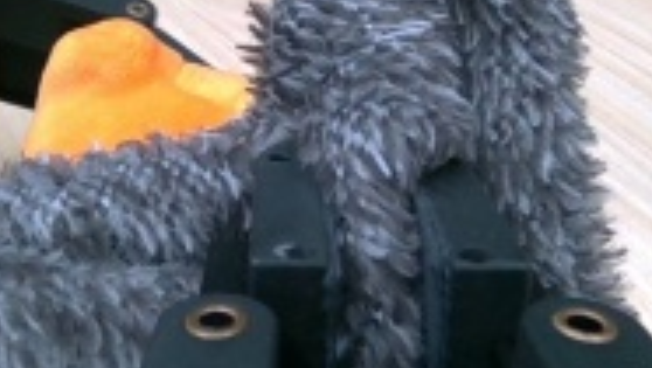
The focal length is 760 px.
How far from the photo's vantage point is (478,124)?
0.10 meters

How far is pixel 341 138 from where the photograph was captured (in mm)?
90

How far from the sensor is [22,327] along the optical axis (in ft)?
0.28

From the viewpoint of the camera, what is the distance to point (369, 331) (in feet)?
0.27

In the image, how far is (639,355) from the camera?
0.07m

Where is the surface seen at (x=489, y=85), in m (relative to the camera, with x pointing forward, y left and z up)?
(0.095, -0.020, 0.012)

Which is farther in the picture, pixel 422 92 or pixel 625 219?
pixel 625 219

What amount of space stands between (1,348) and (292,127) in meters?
0.04

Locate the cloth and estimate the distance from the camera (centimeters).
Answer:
[415,40], 9.3 centimeters

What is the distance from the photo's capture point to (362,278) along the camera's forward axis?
0.08 meters

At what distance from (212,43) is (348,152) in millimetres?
305

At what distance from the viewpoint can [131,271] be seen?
92mm

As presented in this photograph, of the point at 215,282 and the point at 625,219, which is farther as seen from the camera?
the point at 625,219

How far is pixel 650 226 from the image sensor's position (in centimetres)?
27.7

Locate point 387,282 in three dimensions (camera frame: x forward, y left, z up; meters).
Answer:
(0.084, -0.007, -0.011)

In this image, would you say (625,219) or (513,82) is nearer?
(513,82)

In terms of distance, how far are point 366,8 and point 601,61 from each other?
28.3 cm
